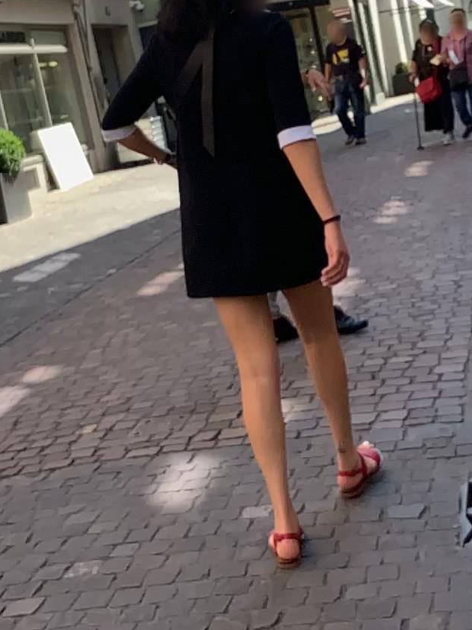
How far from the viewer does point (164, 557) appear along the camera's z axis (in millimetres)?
3465

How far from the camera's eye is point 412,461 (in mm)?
3837

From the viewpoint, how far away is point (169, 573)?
10.9 feet

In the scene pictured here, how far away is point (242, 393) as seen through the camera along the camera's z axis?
10.7 feet

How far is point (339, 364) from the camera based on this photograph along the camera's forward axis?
3654 millimetres
